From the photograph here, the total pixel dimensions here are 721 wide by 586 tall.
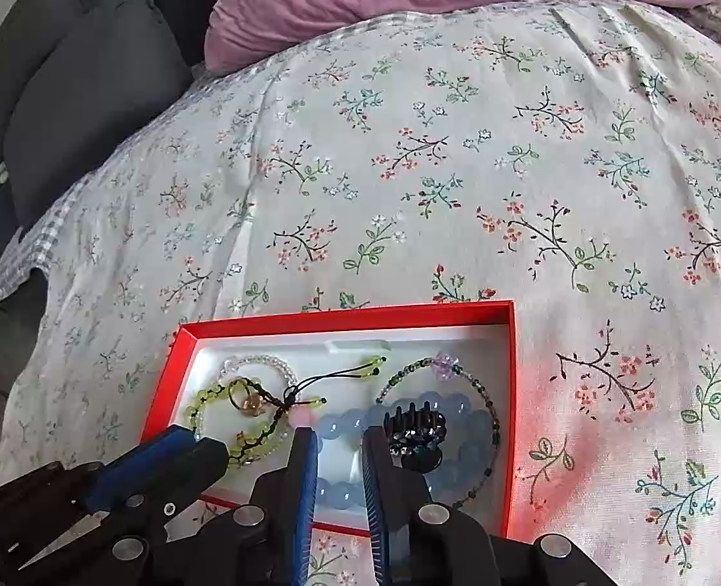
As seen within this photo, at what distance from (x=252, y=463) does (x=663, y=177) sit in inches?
11.56

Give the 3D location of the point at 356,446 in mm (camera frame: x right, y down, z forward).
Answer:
(-1, 63, 154)

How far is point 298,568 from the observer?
0.204 ft

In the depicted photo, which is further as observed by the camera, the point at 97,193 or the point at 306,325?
the point at 97,193

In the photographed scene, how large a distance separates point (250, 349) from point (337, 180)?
0.160 m

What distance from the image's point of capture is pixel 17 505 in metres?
0.095

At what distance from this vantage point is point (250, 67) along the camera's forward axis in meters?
0.524

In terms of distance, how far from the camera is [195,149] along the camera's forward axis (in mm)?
405

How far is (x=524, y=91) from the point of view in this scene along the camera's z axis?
10.50 inches

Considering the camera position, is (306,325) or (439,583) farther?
(306,325)

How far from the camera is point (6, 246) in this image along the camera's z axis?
2.823ft

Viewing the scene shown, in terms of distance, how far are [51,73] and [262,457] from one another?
97.6 cm

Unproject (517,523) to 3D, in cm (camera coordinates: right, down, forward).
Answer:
(6.9, 9.6, 14.0)

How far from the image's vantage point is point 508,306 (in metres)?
0.146

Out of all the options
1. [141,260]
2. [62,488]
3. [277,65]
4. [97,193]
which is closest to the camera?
[62,488]

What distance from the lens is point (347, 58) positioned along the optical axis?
0.360 meters

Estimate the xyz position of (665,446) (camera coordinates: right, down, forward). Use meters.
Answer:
(0.135, 0.062, 0.127)

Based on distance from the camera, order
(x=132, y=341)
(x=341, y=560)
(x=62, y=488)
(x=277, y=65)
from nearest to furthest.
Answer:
1. (x=62, y=488)
2. (x=341, y=560)
3. (x=132, y=341)
4. (x=277, y=65)

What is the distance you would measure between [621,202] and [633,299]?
6.6 cm

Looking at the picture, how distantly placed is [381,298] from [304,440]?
136 millimetres

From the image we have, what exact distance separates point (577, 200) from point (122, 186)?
0.548 metres

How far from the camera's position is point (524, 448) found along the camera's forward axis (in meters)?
0.160

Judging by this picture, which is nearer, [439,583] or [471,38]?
[439,583]
